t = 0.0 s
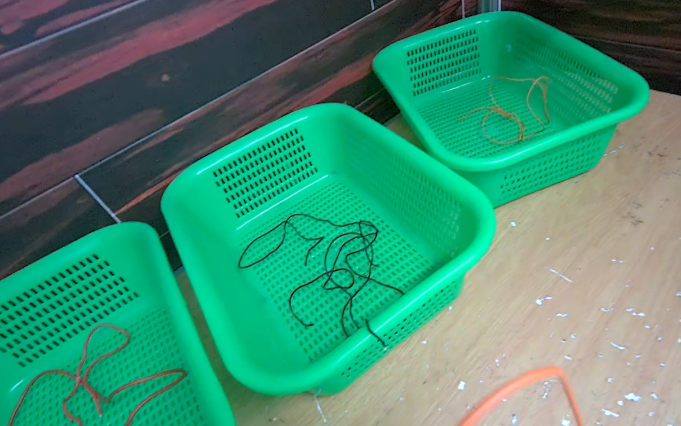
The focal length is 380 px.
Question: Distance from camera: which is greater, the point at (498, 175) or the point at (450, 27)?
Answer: the point at (450, 27)

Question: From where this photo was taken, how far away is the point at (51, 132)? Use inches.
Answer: 18.1in

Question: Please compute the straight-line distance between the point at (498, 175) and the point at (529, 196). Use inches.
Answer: 3.4in

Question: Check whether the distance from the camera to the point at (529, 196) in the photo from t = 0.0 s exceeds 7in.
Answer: yes

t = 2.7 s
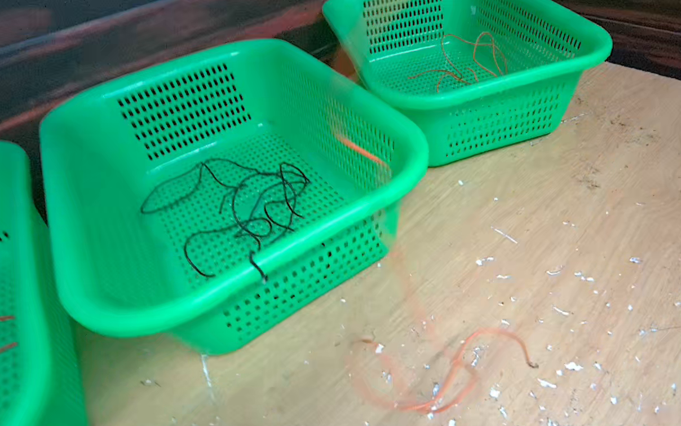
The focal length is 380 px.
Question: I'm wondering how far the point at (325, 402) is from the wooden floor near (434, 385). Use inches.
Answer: 3.1in

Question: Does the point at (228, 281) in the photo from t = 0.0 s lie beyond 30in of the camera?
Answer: no

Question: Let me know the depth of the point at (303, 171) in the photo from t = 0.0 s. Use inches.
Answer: 23.5in

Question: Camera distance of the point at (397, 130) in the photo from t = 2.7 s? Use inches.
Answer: 12.8in

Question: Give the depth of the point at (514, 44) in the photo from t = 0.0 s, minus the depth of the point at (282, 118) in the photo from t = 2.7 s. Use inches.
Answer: 3.4in

